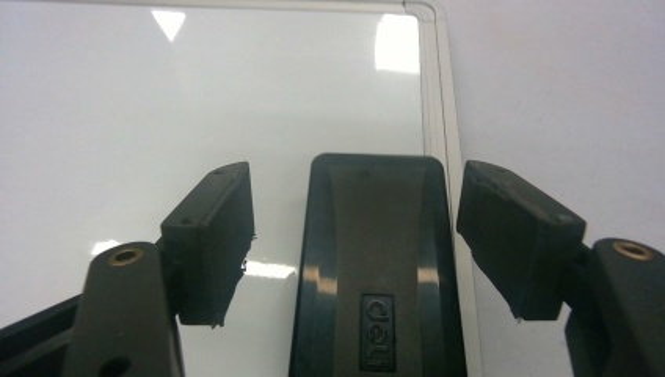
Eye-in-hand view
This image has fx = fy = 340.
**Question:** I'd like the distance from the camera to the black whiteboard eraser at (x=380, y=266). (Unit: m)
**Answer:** Looks like 0.109 m.

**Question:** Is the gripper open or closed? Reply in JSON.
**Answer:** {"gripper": "open"}

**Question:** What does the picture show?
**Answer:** A robot gripper's two dark fingers are on either side of a black object marked "deli", which sits over the edge of a glossy white board.

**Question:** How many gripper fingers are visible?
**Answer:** Two gripper fingers are visible.

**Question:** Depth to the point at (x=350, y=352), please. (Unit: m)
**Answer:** About 0.097 m.

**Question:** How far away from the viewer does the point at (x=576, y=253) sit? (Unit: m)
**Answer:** It's roughly 0.070 m from the lens.

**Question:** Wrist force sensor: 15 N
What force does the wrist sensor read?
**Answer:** The wrist force sensor reads 15 N.

